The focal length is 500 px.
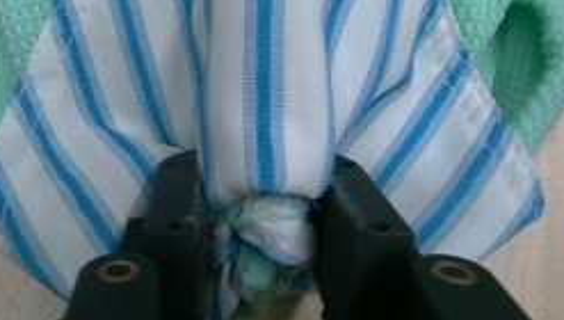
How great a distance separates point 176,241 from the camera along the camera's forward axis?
2.84 inches

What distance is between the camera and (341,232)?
8.1 centimetres

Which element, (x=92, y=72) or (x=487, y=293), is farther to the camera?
(x=92, y=72)

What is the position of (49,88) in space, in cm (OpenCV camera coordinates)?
(-4.8, -1.5, 9.6)

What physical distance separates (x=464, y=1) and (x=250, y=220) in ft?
0.23

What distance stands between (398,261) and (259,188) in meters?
0.03

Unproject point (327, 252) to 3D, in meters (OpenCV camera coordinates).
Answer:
(0.007, 0.016, 0.086)

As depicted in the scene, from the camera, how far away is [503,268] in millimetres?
116

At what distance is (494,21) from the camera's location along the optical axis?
0.11m

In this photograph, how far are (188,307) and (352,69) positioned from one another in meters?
0.05

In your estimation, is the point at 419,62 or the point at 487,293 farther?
the point at 419,62

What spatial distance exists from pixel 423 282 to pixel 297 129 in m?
0.03

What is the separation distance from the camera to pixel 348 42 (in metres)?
0.10

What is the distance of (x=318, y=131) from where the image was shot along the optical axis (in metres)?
0.09

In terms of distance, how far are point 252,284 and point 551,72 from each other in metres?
0.09

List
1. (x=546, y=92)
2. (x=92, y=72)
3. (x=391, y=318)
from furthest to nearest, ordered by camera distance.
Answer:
1. (x=546, y=92)
2. (x=92, y=72)
3. (x=391, y=318)

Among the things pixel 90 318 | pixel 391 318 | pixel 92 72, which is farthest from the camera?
pixel 92 72

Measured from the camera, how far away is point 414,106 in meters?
0.10

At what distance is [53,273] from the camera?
0.09 m

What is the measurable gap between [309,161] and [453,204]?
3.4 cm

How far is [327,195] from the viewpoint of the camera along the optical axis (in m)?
0.09

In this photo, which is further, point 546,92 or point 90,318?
point 546,92

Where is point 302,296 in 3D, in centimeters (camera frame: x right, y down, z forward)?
(0.4, 3.0, 11.1)
